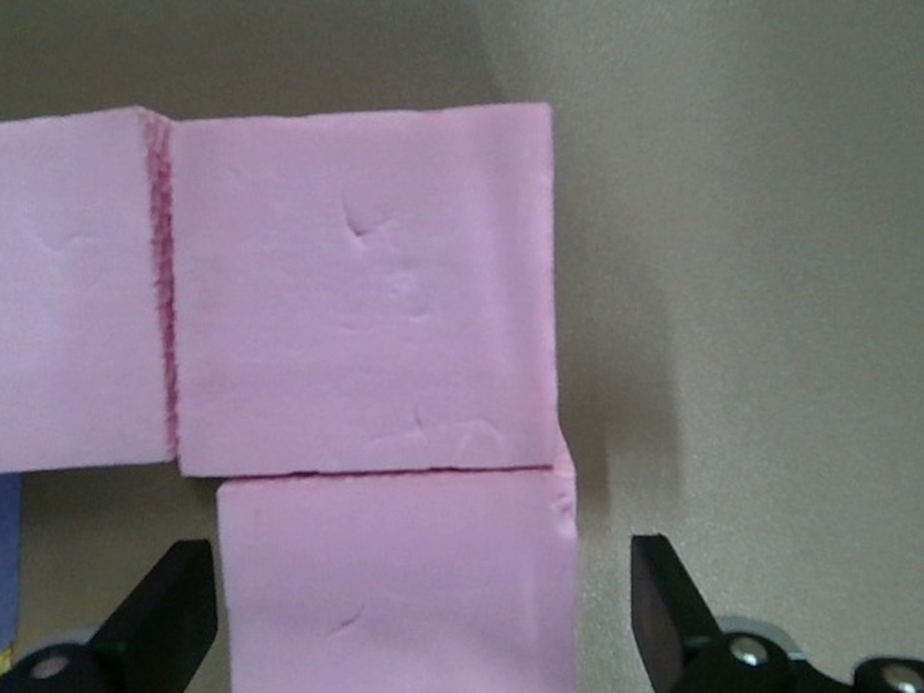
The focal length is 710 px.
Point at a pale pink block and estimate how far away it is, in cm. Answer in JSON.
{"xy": [399, 598], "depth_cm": 11.4}
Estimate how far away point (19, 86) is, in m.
0.18
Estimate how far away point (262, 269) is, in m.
0.12
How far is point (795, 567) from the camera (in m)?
0.17
